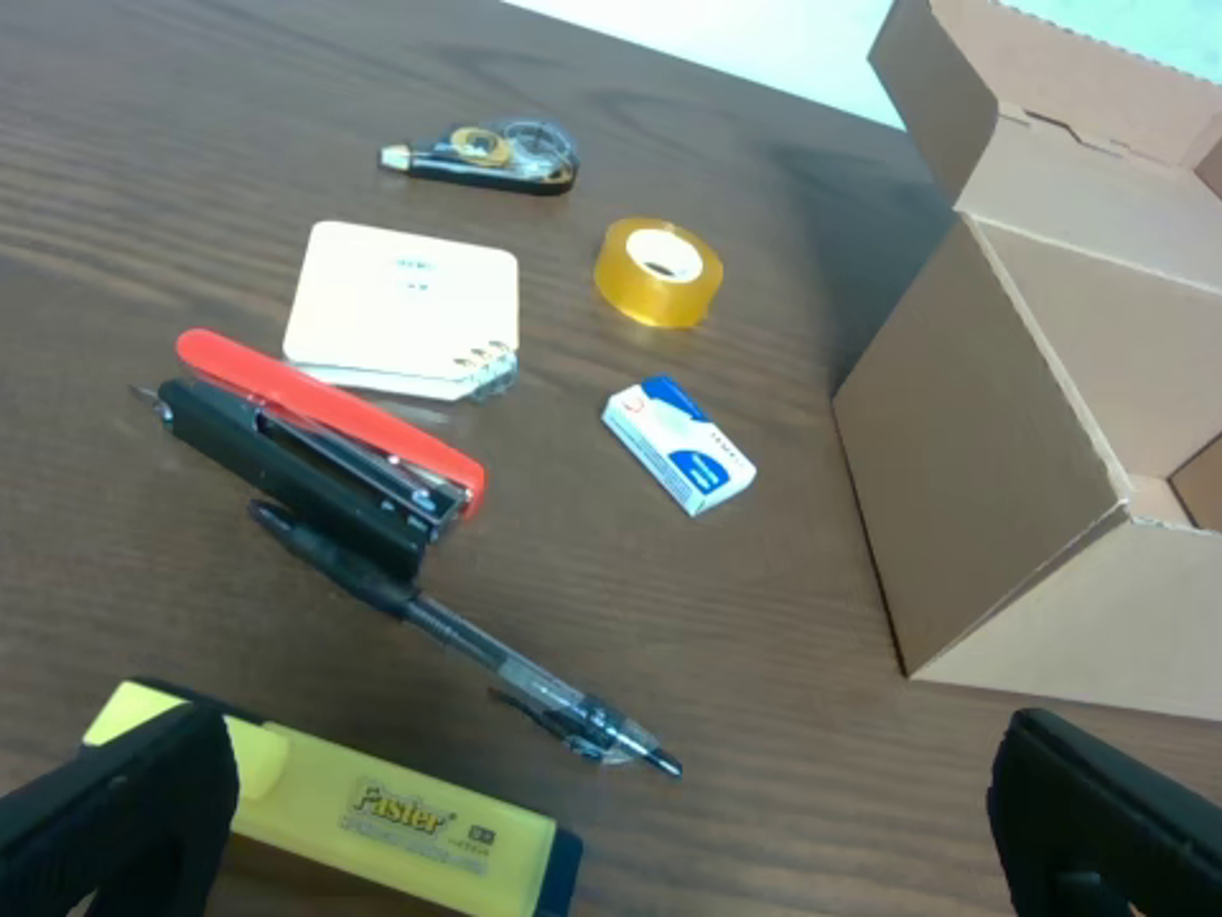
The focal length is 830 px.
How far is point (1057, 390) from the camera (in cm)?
23.1
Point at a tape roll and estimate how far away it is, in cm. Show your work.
Position in the image: (660, 271)
Edge pixels: (602, 254), (713, 291)
Apparent size = √((713 − 602)² + (291 − 254)²) = 117 px
True size ≈ 5.1 cm
Depth = focal length × true size ÷ apparent size = 830 × 5.1 ÷ 117 = 36.2 cm
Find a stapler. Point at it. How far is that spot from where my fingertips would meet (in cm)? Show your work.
Where the fingertips would meet: pixel (599, 752), depth ≈ 9.5 cm
Stapler: pixel (372, 480), depth ≈ 24.2 cm
Ahead = object depth − fingertip depth = 24.2 − 9.5 = 14.7 cm
Right of the fingertips ≈ -6.8 cm
Down from the fingertips ≈ -2.8 cm
Straight-line distance = √(ahead² + right² + down²) = √(14.7² + (-6.8)² + (-2.8)²) = 16.4 cm
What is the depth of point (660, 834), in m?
0.221
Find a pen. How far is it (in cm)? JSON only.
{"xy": [591, 727], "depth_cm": 22.7}
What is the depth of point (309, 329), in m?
0.282
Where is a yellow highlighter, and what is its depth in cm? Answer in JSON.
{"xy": [365, 816], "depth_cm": 19.0}
